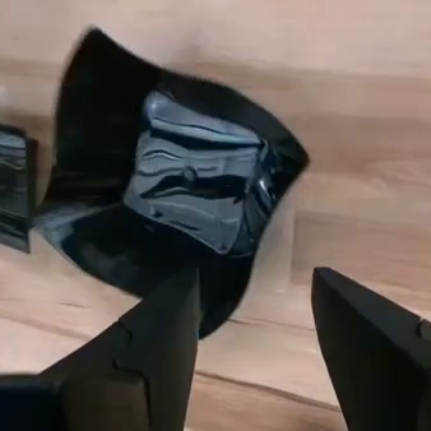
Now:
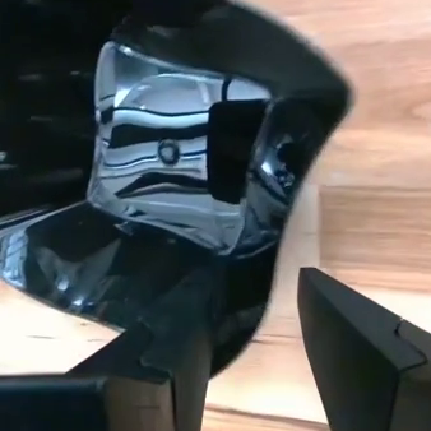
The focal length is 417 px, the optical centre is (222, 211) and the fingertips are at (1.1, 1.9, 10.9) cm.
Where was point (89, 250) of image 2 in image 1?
[123, 240]
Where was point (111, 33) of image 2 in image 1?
[156, 85]
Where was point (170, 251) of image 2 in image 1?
[181, 247]
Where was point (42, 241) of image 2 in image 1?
[90, 230]
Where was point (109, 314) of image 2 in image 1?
[134, 285]
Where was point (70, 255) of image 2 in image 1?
[111, 241]
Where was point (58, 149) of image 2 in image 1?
[108, 164]
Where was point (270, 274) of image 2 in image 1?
[249, 271]
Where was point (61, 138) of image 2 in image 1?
[115, 158]
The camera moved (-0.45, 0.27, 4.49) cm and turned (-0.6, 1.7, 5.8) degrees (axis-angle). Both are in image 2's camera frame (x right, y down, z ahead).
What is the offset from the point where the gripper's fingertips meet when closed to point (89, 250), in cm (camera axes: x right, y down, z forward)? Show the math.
Same point in image 1: (123, 240)
Lens distortion: small
With the camera's turn undone = (123, 240) rotated by (0.6, -1.7, -5.8) degrees = (113, 246)
Disparity in x = 113 − 89 = 24 px
Pixels from centre = 113 − 222 = -109 px
Depth = (focal length × move right − pixels from centre × move ahead) / disparity = (417 × (-0.45) − (-109) × 4.49) / 24 = (-187.65 − (-489.41)) / 24 = 301.76 / 24 = 12.6 cm
Right of the camera = (x − centre x) × depth / focal length = (89 − 222) × 12.6 / 417 = -4.0 cm
Down from the camera = (y − centre y) × depth / focal length = (250 − 211) × 12.6 / 417 = 1.2 cm
Offset = (right, down, depth) − fingertips = (-4.0, 1.2, 12.6) − (1.1, 1.9, 10.9) = (-5.1, -0.7, 1.7) cm
Between the fingers? no
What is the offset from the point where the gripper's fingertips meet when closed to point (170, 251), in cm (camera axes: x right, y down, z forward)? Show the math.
Same point in image 1: (181, 247)
Lens distortion: small
With the camera's turn undone = (181, 247) rotated by (0.6, -1.7, -5.8) degrees = (172, 247)
Disparity in y = 247 − 251 = -4 px, too small to triangulate
Estimated depth ≈ 11.6 cm
Right of the camera = (x − centre x) × depth / focal length = (170 − 222) × 11.6 / 417 = -1.4 cm
Down from the camera = (y − centre y) × depth / focal length = (251 − 211) × 11.6 / 417 = 1.1 cm
Offset = (right, down, depth) − fingertips = (-1.4, 1.1, 11.6) − (1.1, 1.9, 10.9) = (-2.5, -0.8, 0.7) cm
Between the fingers? maybe
